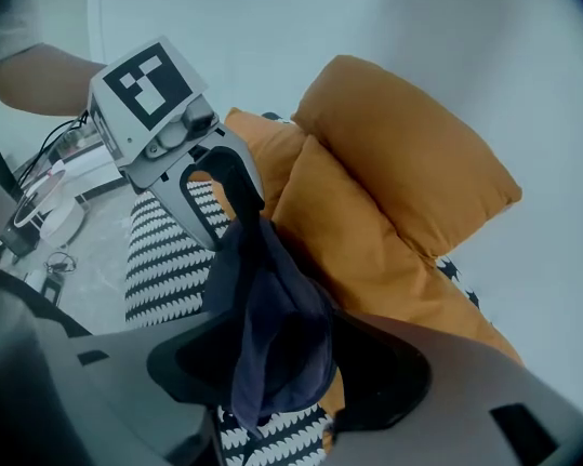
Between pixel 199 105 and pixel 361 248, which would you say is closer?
pixel 199 105

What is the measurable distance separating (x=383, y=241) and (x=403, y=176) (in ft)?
0.253

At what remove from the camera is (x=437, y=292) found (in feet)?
0.405

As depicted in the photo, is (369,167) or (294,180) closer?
(369,167)

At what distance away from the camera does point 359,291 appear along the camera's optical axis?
0.149 m

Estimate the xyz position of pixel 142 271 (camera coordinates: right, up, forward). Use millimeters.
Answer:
(-446, -120, 383)

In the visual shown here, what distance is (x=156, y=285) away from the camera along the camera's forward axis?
0.364 m

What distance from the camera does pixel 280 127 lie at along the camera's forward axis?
352mm

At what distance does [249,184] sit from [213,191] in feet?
1.698

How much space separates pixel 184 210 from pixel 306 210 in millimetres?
134

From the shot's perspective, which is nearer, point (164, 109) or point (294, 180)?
point (164, 109)

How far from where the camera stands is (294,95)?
1.424ft

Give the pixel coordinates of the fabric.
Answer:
[268,331]

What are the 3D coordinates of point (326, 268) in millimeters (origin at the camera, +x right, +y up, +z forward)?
(37, -38, 171)

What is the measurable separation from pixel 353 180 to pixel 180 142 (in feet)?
0.646

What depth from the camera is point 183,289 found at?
374 millimetres

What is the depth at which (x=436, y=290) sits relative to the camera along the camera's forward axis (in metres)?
0.126

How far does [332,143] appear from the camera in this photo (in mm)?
210
